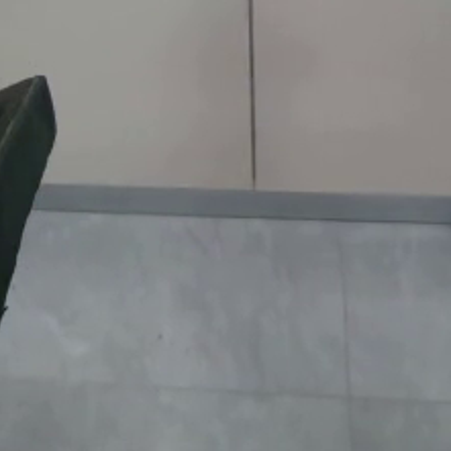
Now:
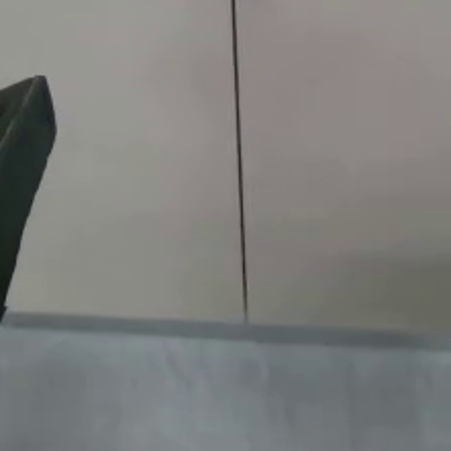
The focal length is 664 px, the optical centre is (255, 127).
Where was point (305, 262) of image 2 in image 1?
[302, 129]
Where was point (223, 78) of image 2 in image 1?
out of view
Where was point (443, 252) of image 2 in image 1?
[413, 117]
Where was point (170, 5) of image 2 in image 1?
out of view
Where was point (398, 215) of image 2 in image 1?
[376, 82]
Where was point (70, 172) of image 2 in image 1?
[117, 44]
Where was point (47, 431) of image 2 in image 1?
[88, 283]
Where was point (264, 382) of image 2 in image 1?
[268, 249]
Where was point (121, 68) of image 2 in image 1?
out of view
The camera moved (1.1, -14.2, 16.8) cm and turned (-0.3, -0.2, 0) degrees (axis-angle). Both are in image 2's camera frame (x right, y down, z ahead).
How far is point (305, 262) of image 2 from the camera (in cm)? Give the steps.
In image 1: (302, 129)
Lens distortion: small
With the camera's turn undone = (302, 129) rotated by (0.3, 0.2, 0) degrees = (304, 126)
Shift in y = 126 - 262 = -136 px
Pixels from centre = 126 - 127 = -1 px
Depth = (focal length * move down - pixels from centre * move ahead) / shift = (664 * (-14.2) - (-1) * 16.8) / (-136) = (-9428.8 - (-16.8)) / (-136) = -9412 / (-136) = 69.2 cm
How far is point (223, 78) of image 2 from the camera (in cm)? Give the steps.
In image 1: out of view, so can't triangulate
Depth: about 53.7 cm
